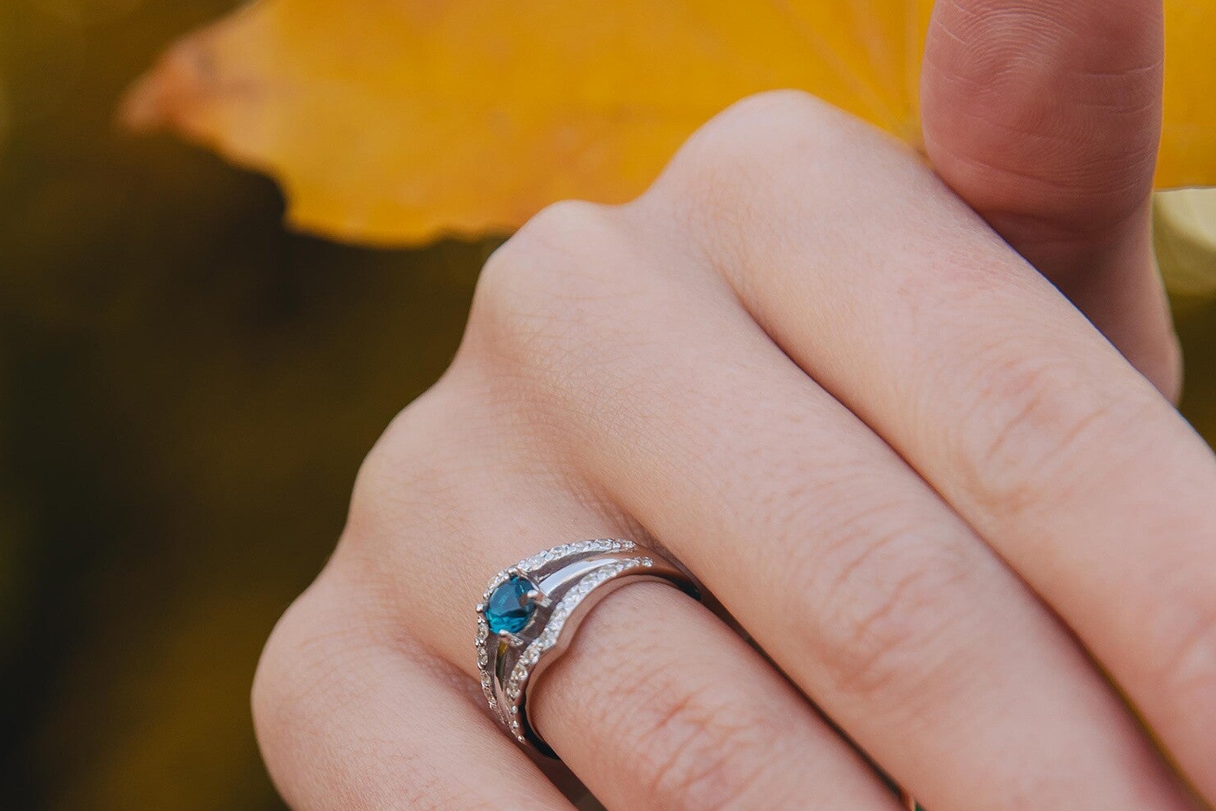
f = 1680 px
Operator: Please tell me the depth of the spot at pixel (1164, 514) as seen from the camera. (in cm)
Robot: Seen from the camera, the spot at pixel (1164, 514) lies at a depth of 12.4 cm.
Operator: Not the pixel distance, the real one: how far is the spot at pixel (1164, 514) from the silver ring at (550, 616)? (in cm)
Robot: From the spot at pixel (1164, 514) to the silver ring at (550, 616) it is 4.9 cm.
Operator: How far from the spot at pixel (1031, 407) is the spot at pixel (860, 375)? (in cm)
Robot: Taking depth into account, the spot at pixel (860, 375) and the spot at pixel (1031, 407) are 1.5 cm apart.
